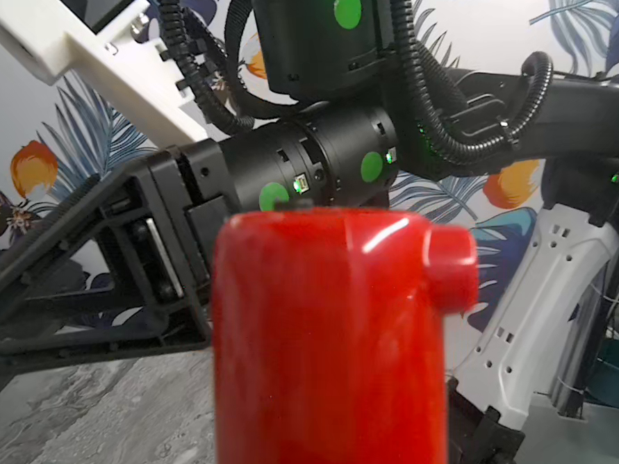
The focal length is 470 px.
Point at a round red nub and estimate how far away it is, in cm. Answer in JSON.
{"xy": [453, 266], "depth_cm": 6.9}
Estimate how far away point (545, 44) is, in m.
0.615
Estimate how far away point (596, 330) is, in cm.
64.1
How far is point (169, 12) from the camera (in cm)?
18.7
